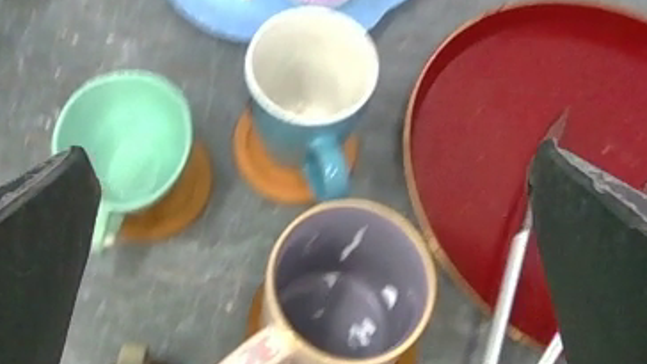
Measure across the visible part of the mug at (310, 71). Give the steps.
Real span ≈ 10.4 cm
Endpoints: (286, 163), (327, 9)
Span in pixels = √((327 - 286)² + (163 - 9)²) = 159 px
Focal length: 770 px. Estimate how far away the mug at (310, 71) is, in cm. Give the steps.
Depth = focal length × real span / span in pixels = 770 × 10.4 / 159 = 50.4 cm
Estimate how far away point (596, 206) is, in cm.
11.6
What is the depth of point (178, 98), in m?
0.50
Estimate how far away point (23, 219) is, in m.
0.11
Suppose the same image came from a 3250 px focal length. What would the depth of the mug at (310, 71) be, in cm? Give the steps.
Depth = focal length × real span / span in pixels = 3250 × 10.4 / 159 = 212.6 cm
